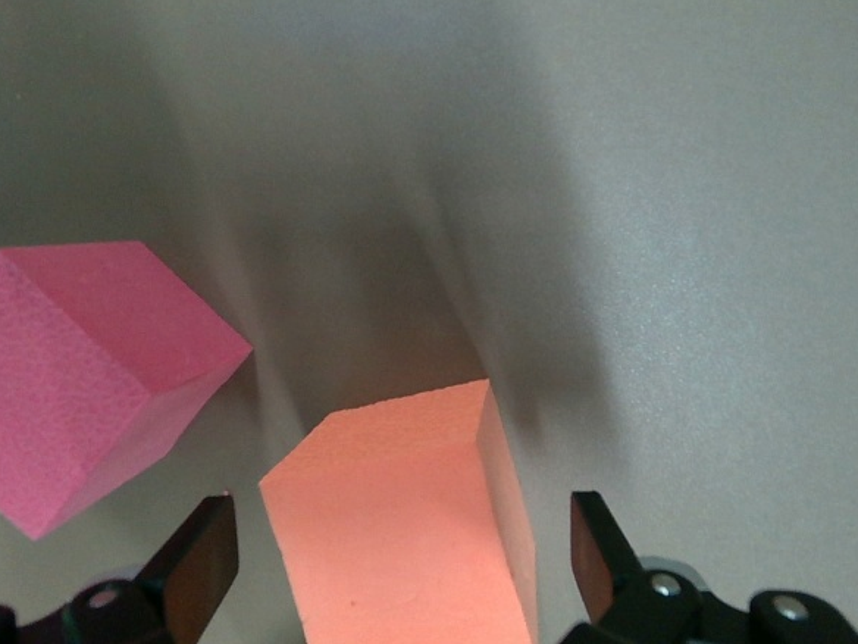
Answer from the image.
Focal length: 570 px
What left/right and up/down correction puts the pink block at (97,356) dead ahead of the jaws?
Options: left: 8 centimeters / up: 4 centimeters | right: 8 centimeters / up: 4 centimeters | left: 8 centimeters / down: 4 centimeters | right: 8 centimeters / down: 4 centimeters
left: 8 centimeters / up: 4 centimeters
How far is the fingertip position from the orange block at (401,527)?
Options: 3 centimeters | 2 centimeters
3 centimeters
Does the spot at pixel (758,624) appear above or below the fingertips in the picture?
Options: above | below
below
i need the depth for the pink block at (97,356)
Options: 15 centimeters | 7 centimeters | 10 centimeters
15 centimeters
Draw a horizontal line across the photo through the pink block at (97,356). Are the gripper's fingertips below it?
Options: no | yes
yes
